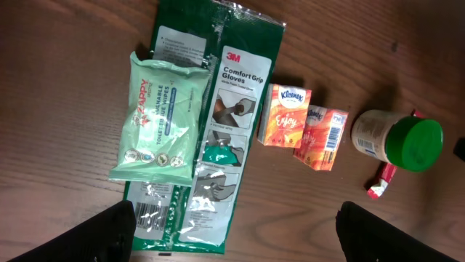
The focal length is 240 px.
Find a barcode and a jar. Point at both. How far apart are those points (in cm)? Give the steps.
Barcode: pixel (150, 213), depth: about 27.4 cm
Jar: pixel (397, 137), depth: about 27.4 cm
Gap across the image: about 30.2 cm
Depth gap = 27.4 - 27.4 = 0.0 cm
Distance = sqrt(gap across the image^2 + depth gap^2) = sqrt(30.2^2 + 0.0^2) = 30.2 cm
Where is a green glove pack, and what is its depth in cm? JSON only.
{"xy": [213, 36], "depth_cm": 25.4}
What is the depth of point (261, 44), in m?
0.272
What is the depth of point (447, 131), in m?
0.410
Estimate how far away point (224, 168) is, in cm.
28.3
